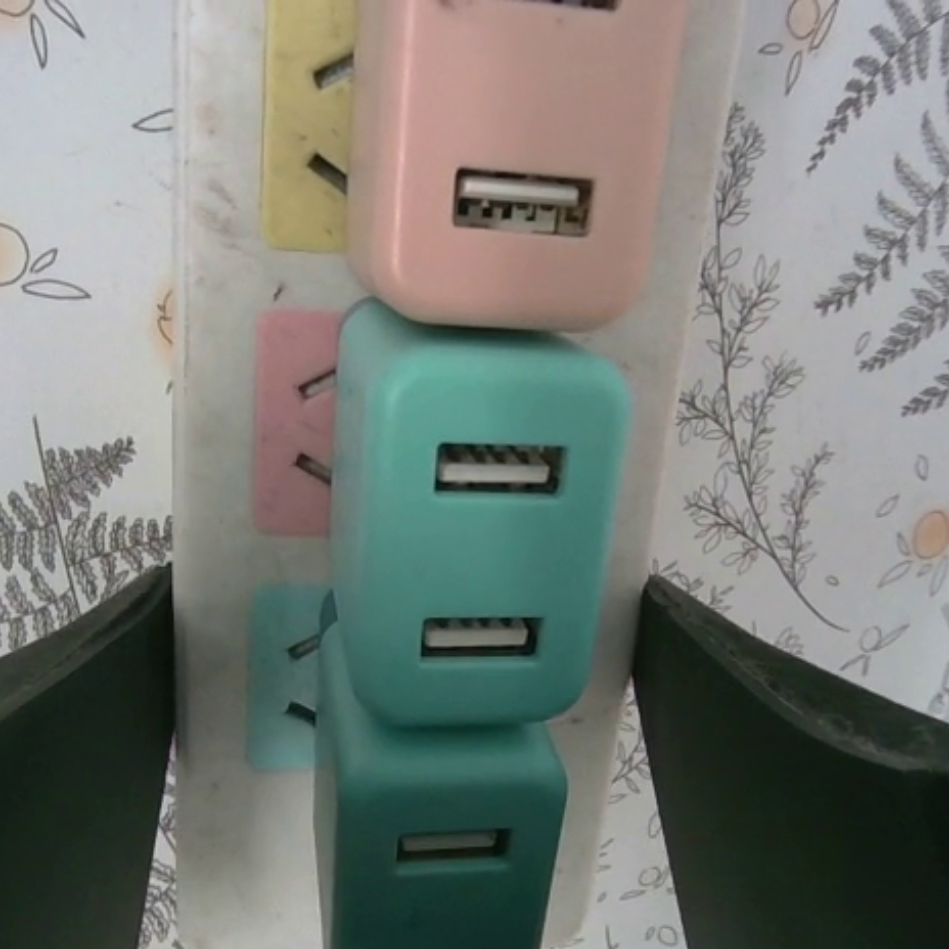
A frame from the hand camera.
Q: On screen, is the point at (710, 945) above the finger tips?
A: no
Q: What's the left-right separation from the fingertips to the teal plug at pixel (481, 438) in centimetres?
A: right: 0.8 cm
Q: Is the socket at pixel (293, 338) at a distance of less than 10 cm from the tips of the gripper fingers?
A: yes
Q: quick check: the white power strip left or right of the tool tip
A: left
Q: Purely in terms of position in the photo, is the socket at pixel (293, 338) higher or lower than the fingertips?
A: higher
